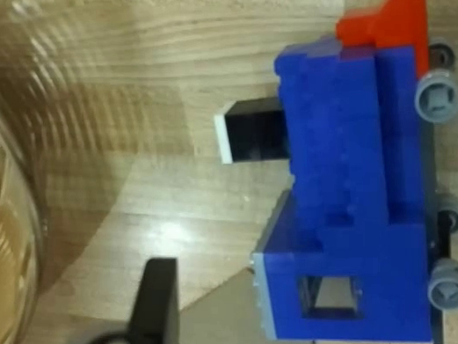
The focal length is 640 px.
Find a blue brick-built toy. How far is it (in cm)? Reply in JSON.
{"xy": [359, 273], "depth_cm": 18.9}
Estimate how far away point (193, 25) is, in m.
0.222
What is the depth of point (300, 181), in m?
0.198
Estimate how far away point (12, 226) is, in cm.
26.3
